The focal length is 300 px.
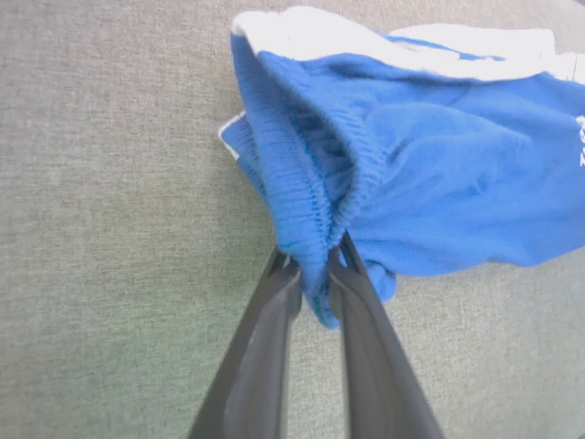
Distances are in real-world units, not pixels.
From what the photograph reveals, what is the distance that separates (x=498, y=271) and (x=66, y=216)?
0.800 feet

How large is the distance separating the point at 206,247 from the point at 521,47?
0.275 metres

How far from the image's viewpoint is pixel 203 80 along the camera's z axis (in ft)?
0.472

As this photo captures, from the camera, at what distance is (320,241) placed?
3.54 inches

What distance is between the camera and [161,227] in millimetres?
132

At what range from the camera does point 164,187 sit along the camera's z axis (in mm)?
134

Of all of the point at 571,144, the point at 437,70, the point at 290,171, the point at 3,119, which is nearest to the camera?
the point at 290,171

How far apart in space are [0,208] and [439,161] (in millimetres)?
184

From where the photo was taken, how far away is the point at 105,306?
0.123 m

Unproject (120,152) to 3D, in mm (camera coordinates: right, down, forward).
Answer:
(-75, -29, 130)

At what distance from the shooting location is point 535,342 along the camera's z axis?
0.204 metres

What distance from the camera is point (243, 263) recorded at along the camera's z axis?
14.1 centimetres

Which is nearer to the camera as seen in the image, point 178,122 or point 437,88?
point 178,122

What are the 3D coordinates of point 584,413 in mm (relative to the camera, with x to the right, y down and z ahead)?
(239, 161, 226)

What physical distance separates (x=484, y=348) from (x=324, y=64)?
0.198m

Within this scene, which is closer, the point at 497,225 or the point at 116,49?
the point at 116,49

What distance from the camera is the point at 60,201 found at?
0.397 feet
